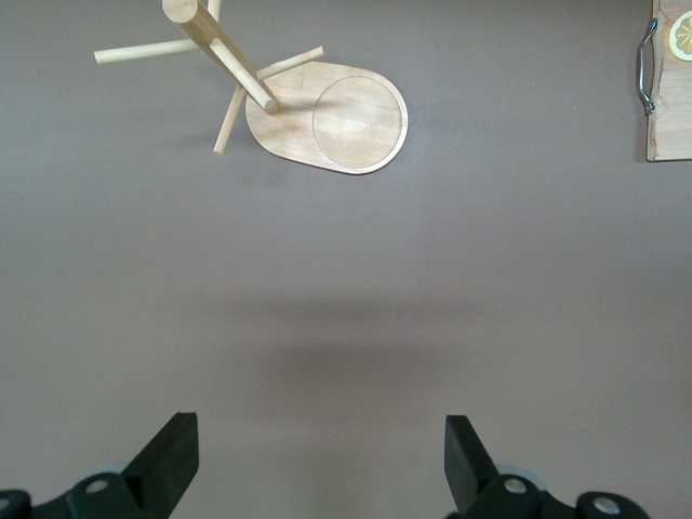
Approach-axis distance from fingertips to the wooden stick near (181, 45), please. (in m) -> 0.192 metres
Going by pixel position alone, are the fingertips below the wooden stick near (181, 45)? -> yes
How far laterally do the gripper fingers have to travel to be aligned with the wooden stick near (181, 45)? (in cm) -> 12.6 centimetres to the left
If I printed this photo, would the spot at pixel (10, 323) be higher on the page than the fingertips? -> yes
